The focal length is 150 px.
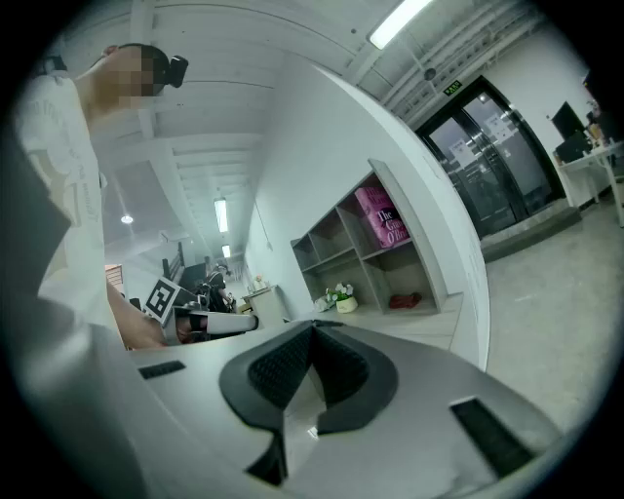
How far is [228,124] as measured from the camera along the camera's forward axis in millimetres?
1198

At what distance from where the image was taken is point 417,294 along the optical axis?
1.848ft

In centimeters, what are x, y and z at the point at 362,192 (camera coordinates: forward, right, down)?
(53.0, 19.1, -20.2)

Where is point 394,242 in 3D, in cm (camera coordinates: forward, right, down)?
(50.2, 30.3, -1.1)

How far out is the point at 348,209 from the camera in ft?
2.389

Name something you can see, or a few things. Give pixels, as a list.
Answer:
- white sleeve (59, 136)

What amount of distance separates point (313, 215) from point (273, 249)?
1.089 m

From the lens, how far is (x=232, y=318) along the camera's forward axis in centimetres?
20.6

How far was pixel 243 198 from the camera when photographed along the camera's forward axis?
2.468 metres

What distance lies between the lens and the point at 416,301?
21.62 inches

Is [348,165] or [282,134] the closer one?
[348,165]

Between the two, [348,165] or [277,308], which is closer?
[348,165]

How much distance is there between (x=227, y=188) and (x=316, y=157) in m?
1.908

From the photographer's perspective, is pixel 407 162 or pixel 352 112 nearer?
pixel 407 162

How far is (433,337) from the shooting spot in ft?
1.017

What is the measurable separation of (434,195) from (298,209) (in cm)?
98.1

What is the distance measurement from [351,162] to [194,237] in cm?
325.2

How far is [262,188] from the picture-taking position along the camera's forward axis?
1.806 metres
